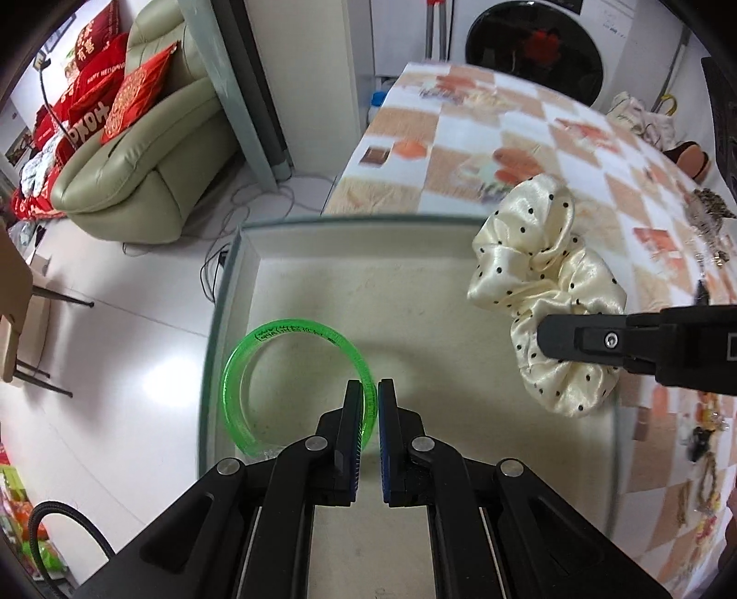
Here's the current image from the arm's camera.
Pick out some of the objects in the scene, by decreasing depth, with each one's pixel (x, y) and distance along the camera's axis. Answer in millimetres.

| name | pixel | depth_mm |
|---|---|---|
| white tray | [395, 288] | 165 |
| white cloth | [532, 267] | 113 |

